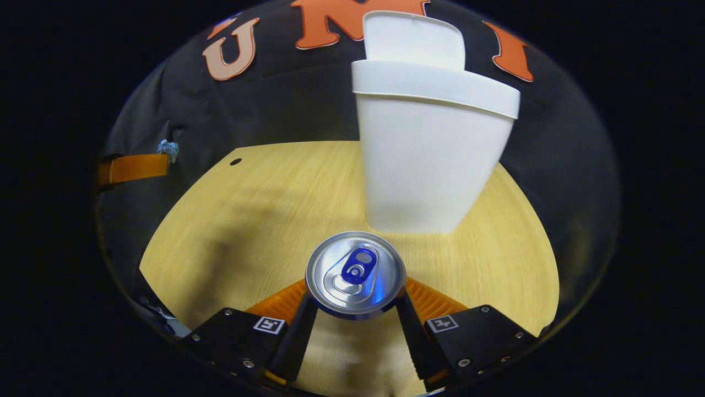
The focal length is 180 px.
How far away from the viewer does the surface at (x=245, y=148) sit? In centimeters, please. 50.2 centimeters.
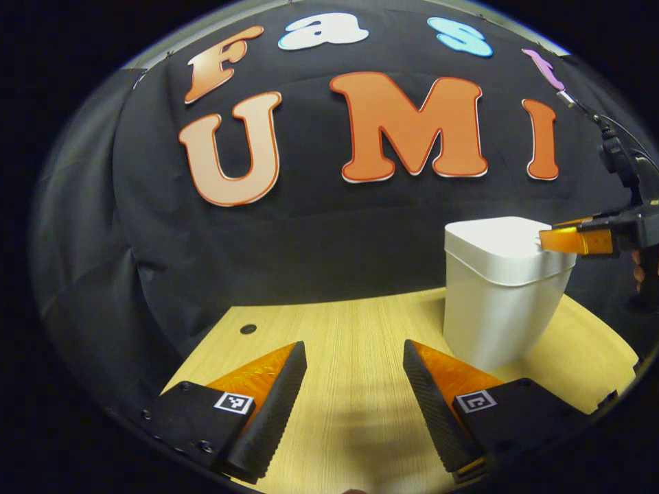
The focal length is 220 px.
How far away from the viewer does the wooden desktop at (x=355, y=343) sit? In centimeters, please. 45.8 centimeters.
